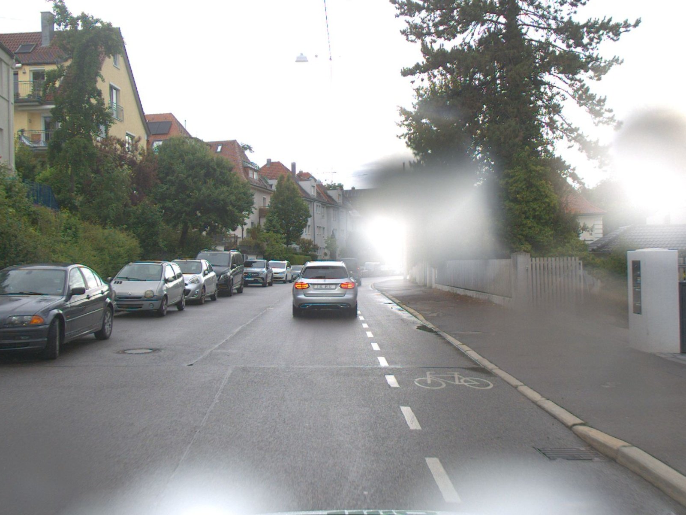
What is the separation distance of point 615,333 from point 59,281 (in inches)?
454

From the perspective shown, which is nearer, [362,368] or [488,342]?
[362,368]

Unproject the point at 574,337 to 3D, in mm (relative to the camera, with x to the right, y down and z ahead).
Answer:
(4335, 1432, 12928)

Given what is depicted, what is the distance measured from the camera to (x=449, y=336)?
14.2 m

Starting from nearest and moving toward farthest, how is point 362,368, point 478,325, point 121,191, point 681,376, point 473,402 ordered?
point 473,402 < point 681,376 < point 362,368 < point 478,325 < point 121,191

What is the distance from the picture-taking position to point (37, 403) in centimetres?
763

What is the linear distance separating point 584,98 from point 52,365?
67.0 ft

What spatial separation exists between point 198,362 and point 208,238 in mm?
40117

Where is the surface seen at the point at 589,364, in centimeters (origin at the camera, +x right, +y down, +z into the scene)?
(347, 143, 975)

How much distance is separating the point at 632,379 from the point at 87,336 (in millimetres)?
8861

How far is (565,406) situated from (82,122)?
28373 mm

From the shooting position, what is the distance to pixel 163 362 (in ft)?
34.9

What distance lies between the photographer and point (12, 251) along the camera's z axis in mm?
17577

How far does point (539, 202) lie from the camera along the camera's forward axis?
21844mm

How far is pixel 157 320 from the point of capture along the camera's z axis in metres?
18.1

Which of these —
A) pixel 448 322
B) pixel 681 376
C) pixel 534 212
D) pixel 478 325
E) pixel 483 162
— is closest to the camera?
pixel 681 376

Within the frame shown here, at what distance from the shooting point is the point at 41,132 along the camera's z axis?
144ft

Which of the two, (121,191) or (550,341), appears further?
(121,191)

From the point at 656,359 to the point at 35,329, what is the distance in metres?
9.16

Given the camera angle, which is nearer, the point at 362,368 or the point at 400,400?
the point at 400,400

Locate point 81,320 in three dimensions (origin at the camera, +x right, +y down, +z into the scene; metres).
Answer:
(-4.49, 1.03, 11.92)

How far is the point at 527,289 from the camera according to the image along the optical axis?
17754mm

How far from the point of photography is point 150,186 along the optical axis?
36982 mm
